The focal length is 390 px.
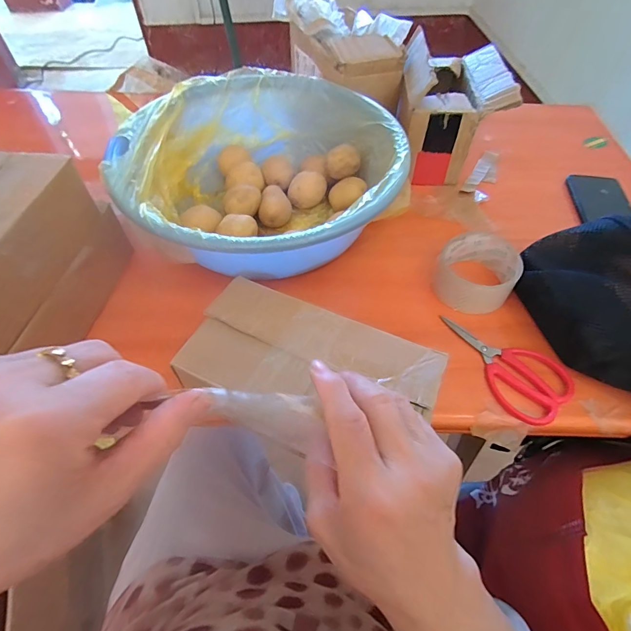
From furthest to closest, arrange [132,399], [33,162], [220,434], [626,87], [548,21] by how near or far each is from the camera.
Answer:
[548,21], [626,87], [220,434], [33,162], [132,399]

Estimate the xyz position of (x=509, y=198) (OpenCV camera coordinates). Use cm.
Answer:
(27.7, -16.7, 54.6)

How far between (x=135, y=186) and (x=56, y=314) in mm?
145

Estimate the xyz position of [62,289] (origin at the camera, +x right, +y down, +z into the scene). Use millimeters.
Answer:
(-241, -25, 376)

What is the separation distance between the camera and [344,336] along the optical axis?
0.34 m

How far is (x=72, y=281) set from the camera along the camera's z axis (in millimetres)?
386

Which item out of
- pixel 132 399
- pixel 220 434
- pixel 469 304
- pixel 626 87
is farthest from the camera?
pixel 626 87

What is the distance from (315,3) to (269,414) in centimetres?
64.3

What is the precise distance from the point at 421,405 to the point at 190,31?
2.35m

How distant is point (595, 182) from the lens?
55.5 cm

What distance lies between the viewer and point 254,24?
6.140 ft

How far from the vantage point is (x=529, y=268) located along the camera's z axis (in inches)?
16.32

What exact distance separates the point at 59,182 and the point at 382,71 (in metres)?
0.43

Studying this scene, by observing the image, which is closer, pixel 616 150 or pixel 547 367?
pixel 547 367

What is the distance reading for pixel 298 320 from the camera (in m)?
0.34

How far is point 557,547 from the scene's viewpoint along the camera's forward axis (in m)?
0.34

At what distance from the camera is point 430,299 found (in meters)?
0.45

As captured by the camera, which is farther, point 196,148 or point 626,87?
point 626,87

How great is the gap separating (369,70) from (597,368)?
466mm

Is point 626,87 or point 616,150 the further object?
point 626,87

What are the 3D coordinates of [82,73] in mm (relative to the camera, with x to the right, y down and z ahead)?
(-1315, -1372, 2203)

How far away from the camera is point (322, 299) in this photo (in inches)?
17.36

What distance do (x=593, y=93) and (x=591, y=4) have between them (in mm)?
304
